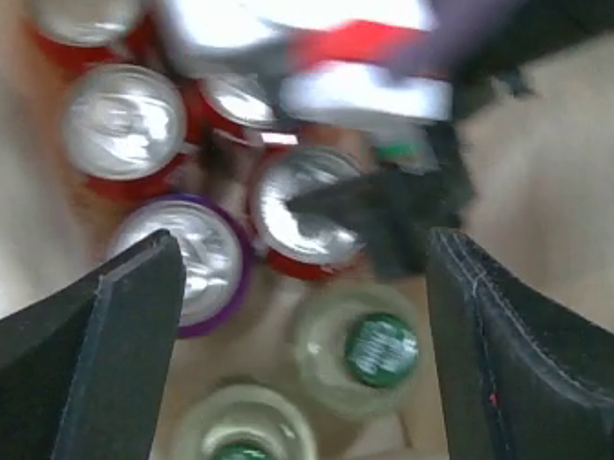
If the purple can at (211, 238) were pushed sideways toward the image's middle, would it go right or left? right
To push the purple can at (211, 238) off the nearer of the photo's left and right edges, which side of it do I poke, right or left? right
